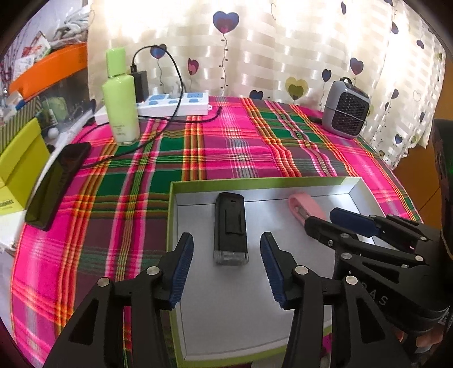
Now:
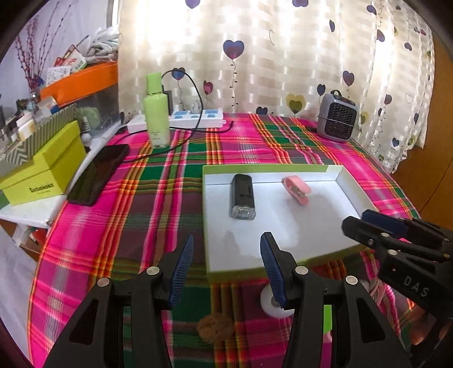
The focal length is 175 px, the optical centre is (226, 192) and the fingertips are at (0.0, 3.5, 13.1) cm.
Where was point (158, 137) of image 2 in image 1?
[123, 132]
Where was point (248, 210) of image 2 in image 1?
[238, 258]
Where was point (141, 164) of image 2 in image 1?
[101, 170]
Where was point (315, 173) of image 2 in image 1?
[326, 187]
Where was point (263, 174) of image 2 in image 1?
[259, 191]
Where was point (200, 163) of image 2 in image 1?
[174, 168]
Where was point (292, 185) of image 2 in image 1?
[298, 206]
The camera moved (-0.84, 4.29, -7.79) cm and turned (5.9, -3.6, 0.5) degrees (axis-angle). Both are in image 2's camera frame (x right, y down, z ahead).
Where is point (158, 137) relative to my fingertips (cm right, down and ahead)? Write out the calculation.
Same point in image 1: (123, 132)
Lens distortion: too large to triangulate
Depth by eye ≈ 31.3 cm
Right of the camera ≈ -13.3 cm
Down from the camera ≈ -10.8 cm
Offset = (right, down, depth) - fingertips = (-13.3, -10.8, 31.3) - (0.0, 3.5, 13.1) = (-13.3, -14.3, 18.2) cm
Between the fingers? no
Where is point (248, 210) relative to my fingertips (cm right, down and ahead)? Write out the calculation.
Same point in image 1: (238, 258)
Lens distortion: small
Corrected for the turn = (238, 258) rotated by (-5.9, 3.6, -0.5) degrees = (251, 280)
Shift in y = 280 - 210 = 70 px
Pixels from centre = 280 - 192 = 88 px
Depth = (focal length * move down - pixels from centre * move ahead) / shift = (175 * 4.29 - 88 * (-7.79)) / 70 = (750.75 - (-685.52)) / 70 = 1436.27 / 70 = 20.5 cm
Right of the camera = (x - centre x) * depth / focal length = (248 - 226) * 20.5 / 175 = 2.6 cm
Down from the camera = (y - centre y) * depth / focal length = (210 - 192) * 20.5 / 175 = 2.1 cm
Offset = (right, down, depth) - fingertips = (2.6, 2.1, 20.5) - (0.0, 3.5, 13.1) = (2.6, -1.4, 7.4) cm
Between the fingers? no
